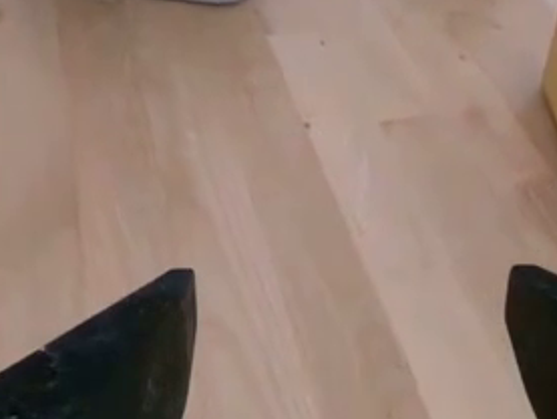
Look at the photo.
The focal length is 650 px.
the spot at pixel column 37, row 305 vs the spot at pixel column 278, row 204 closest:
The spot at pixel column 37, row 305
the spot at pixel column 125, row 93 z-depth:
16.0 inches
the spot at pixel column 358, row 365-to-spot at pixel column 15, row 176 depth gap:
2.1 inches
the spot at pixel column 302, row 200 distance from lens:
14.4 inches
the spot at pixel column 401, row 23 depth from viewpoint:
18.7 inches
